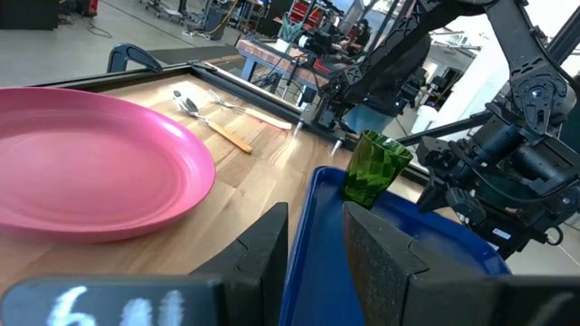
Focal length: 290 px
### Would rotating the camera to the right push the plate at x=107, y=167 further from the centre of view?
Yes

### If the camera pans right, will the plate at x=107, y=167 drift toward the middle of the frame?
No

